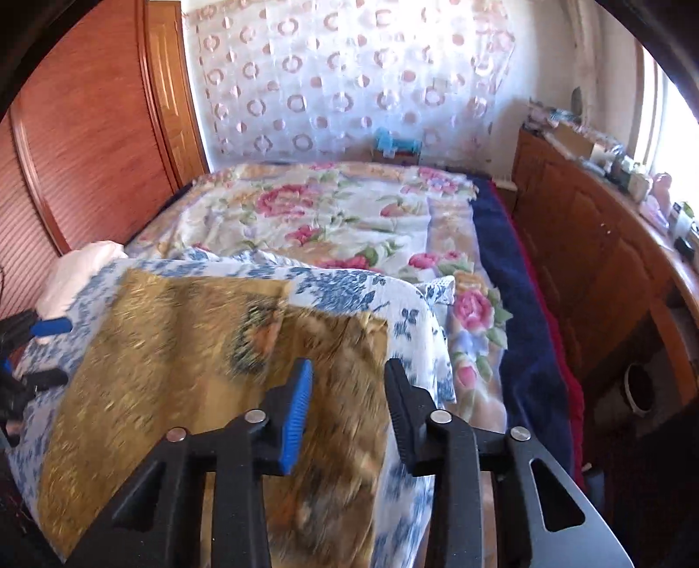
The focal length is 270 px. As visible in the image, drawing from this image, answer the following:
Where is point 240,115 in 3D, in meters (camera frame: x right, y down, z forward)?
(-0.790, -1.428, 1.625)

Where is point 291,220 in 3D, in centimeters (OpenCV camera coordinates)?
(-17.9, -28.4, 88.4)

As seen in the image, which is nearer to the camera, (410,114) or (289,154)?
(410,114)

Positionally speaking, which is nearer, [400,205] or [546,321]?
[546,321]

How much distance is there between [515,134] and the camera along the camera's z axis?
140.2 centimetres

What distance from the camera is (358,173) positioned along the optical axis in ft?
3.777

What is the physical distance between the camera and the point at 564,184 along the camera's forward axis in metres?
1.001

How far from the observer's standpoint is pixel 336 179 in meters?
1.114

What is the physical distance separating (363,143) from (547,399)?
1.863 meters

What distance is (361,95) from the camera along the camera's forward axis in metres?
1.457

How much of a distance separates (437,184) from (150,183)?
1.284 meters

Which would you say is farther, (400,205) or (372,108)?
(372,108)

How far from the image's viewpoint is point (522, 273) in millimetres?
706

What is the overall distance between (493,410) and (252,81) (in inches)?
87.95

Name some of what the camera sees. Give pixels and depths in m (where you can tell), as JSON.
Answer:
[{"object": "garment", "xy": [183, 349]}, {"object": "navy blanket", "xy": [515, 306], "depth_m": 0.624}, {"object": "wooden wardrobe", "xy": [87, 131]}]

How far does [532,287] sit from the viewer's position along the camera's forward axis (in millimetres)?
661

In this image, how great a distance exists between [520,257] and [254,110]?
1.951m

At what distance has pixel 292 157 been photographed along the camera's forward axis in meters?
1.853
